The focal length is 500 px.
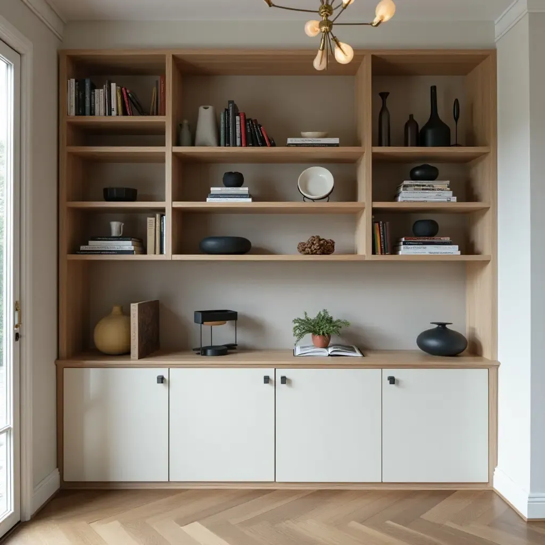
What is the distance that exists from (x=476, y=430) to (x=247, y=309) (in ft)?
4.98

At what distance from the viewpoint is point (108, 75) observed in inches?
127

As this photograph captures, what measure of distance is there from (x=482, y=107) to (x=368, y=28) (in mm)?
823

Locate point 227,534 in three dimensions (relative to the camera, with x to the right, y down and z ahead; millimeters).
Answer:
(-213, 1240, 2377)

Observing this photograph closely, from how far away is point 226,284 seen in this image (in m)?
3.24

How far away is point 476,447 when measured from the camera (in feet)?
9.33

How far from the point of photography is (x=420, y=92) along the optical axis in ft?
10.5

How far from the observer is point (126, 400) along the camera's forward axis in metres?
2.84

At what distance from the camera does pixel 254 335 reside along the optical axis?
324 centimetres

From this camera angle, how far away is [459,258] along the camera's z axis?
289cm

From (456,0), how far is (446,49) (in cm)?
26

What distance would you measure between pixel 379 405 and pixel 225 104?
2075 millimetres

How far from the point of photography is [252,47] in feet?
9.64

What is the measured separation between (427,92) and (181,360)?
226cm

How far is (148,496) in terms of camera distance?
2.78m

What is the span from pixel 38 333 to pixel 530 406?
8.44 feet

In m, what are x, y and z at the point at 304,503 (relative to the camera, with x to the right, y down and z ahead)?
(0.17, 1.24, 2.70)

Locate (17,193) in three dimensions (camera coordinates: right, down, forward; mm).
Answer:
(-1253, -386, 2467)
